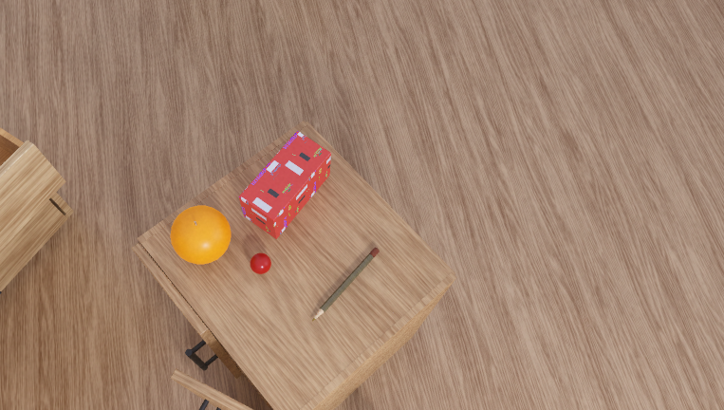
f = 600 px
The estimated depth of the box at (286, 184) from the camera is 32.8 inches.
The estimated depth of pixel (251, 84) from the camera is 59.0 inches.
The estimated depth of the ball at (260, 263) from the camera is 32.7 inches.
The estimated depth of the pencil at (346, 282) from the camera is 33.5 inches.
